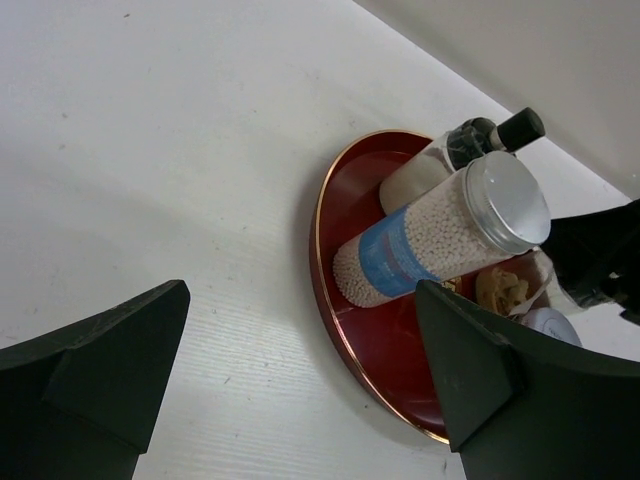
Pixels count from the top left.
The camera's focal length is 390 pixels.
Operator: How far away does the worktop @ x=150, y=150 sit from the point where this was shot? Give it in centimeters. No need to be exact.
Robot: About 28 centimeters.
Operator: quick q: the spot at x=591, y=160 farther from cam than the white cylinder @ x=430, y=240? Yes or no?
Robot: yes
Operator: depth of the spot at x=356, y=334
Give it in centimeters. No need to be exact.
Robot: Approximately 31 centimeters.
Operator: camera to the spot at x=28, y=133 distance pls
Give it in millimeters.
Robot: Roughly 241 millimeters.
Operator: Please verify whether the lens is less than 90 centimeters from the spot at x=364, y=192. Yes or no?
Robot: yes
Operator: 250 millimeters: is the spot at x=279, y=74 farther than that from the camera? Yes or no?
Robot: yes
